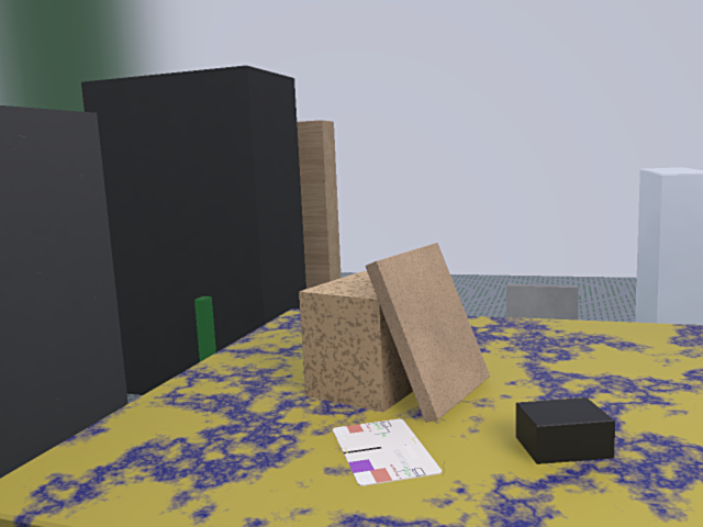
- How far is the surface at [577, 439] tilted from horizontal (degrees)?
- 90 deg
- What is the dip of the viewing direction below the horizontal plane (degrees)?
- 9 deg
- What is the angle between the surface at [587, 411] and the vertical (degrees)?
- 90 deg
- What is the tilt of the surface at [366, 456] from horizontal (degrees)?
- 0 deg
